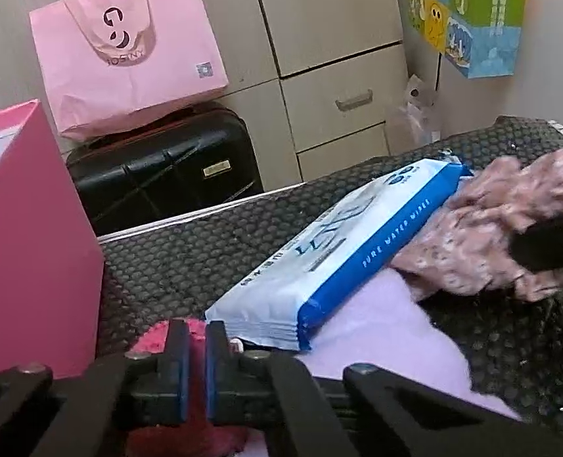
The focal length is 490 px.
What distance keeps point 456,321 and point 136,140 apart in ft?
2.441

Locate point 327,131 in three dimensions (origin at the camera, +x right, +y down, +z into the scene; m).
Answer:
(0.113, -0.229, 1.157)

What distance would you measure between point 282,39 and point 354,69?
200mm

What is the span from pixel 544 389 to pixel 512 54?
0.735m

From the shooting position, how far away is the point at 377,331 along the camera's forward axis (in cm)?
16.9

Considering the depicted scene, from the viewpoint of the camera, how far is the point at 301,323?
0.172 metres

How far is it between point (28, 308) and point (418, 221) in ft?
0.529

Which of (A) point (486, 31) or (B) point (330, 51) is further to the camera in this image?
(B) point (330, 51)

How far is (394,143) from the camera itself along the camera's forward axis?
1.199m

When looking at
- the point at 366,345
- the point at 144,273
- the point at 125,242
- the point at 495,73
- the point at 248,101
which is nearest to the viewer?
the point at 366,345

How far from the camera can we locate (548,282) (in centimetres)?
17.0

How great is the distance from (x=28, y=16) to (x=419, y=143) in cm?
89.0

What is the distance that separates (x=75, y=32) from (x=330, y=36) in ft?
1.830

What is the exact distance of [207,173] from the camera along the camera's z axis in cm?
83.2

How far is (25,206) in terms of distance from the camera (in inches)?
7.44

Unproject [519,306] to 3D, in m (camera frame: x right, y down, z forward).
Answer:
(0.111, 0.035, 0.205)

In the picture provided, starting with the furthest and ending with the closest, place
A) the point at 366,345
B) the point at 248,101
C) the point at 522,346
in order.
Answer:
the point at 248,101 > the point at 522,346 > the point at 366,345

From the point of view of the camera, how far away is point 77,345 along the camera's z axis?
0.691ft

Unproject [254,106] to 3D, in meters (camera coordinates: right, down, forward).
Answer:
(-0.055, -0.269, 1.058)

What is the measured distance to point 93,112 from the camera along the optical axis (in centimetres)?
78.6

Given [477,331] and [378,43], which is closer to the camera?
[477,331]

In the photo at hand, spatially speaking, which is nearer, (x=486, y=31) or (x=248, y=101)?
(x=486, y=31)

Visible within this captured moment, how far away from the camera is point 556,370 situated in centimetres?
17.3
